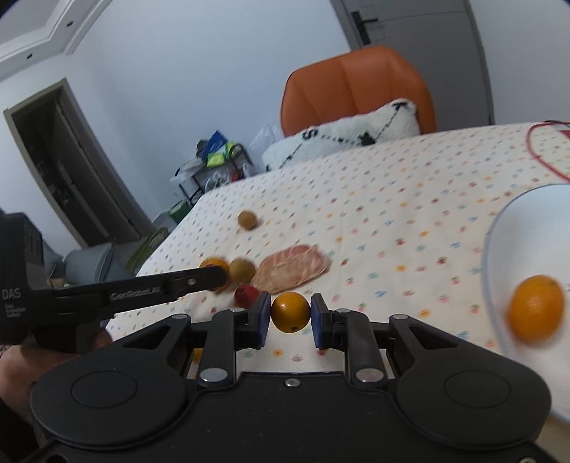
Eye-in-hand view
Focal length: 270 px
1. Could you estimate how far the spot at (495,291) is from the camera? A rough figure will do.
12 cm
2. what's the real distance the spot at (304,294) to the spot at (347,67)
A rough figure will do.
80 cm
3. Is the distance from the camera to the spot at (347,67) smaller than the distance from the camera to the spot at (351,255)? True or false?
false
4. The spot at (237,138) is it farther from camera than the spot at (304,294)? True or false?
true
5. What's the z-distance of the spot at (77,256) from the camera? A rough figure will do.
141 cm
6. In this picture, how far from the camera is the spot at (458,53)? A rough figure will do.
113 cm
7. distance the spot at (77,256) and the spot at (458,53)
A rough figure will do.
288 cm
